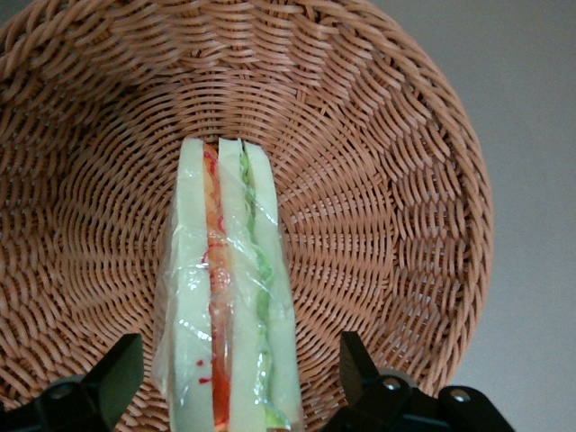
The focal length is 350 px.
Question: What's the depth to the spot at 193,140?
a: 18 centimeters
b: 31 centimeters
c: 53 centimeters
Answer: a

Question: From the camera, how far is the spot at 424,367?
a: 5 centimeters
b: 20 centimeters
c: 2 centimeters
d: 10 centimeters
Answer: b

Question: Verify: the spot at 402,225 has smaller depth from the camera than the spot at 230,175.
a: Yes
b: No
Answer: b

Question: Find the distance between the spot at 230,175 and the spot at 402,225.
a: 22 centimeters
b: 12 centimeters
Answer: b

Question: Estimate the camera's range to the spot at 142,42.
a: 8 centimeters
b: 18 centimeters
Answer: b

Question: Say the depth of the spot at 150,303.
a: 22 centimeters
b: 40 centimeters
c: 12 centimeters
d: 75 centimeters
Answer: a

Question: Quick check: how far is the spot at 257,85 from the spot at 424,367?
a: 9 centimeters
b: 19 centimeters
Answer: b

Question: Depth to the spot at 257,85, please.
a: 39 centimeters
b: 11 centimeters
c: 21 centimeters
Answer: c

